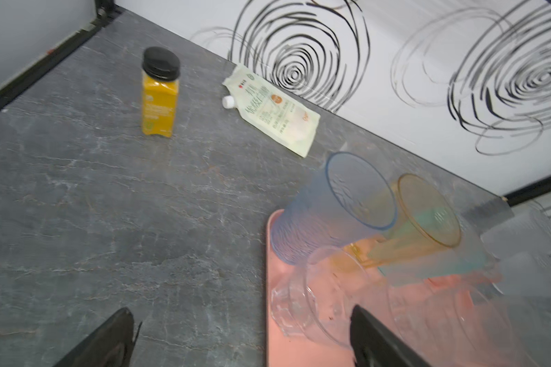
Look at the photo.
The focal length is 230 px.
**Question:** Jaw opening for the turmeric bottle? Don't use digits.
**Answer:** Four centimetres.

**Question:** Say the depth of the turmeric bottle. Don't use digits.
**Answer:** Twenty-seven centimetres.

